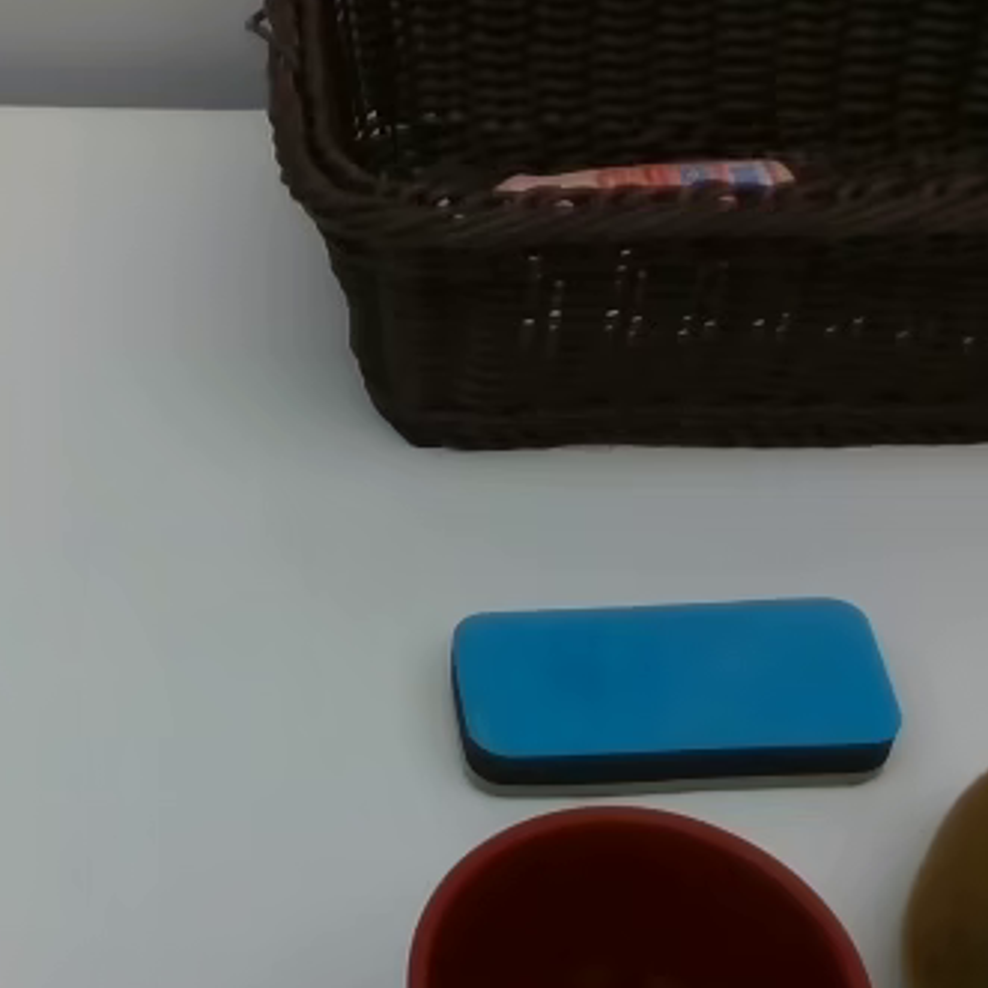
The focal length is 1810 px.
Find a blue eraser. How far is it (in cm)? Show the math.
Pixel: (750, 688)
Edges: (459, 702), (891, 686)
Apparent span = √((891 − 459)² + (702 − 686)²) = 432 px
True span ≈ 11.1 cm
Depth = focal length × true span ÷ apparent span = 1810 × 11.1 ÷ 432 = 46.5 cm
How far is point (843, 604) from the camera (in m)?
0.489
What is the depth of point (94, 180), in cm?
63.7
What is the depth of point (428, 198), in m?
0.466
